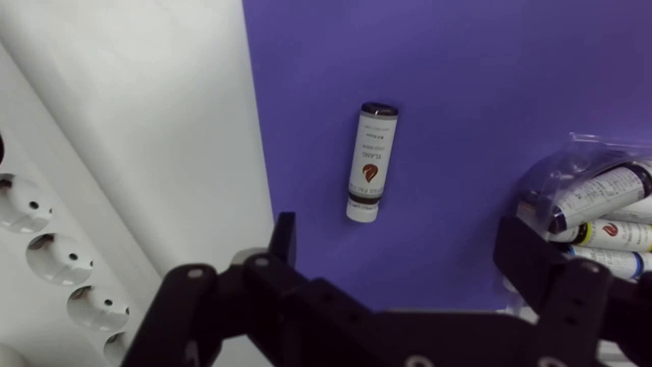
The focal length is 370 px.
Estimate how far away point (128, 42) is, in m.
0.229
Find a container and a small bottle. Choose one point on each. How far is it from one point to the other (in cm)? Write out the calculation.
Container: pixel (572, 148), depth ~ 26.8 cm
Small bottle: pixel (373, 158), depth ~ 24.0 cm
Gap in the image plane ~ 14.7 cm
Depth gap = 26.8 - 24.0 = 2.8 cm
Distance = sqrt(gap in the image plane**2 + depth gap**2) = sqrt(14.7**2 + 2.8**2) = 15.0 cm
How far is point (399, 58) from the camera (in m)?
0.240
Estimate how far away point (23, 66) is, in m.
0.231
